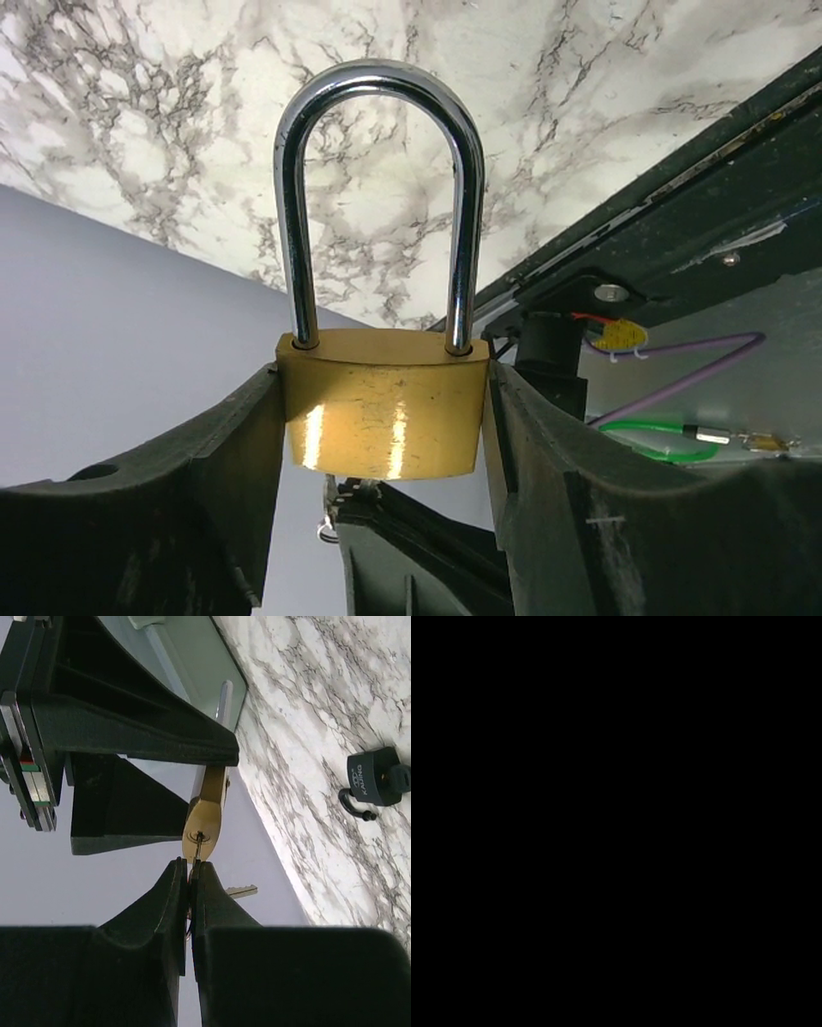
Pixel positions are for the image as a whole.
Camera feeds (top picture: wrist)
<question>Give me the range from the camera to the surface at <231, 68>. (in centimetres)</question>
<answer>Roughly 33.4cm from the viewpoint.</answer>
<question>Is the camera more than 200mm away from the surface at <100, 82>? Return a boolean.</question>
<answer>True</answer>
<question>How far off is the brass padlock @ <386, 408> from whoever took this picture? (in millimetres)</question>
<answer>It's 134mm away.</answer>
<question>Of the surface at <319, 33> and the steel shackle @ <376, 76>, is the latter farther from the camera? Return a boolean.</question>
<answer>False</answer>
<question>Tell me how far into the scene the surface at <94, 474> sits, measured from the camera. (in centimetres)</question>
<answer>The camera is 7.5cm from the surface at <94, 474>.</answer>
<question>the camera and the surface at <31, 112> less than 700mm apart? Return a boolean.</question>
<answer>True</answer>
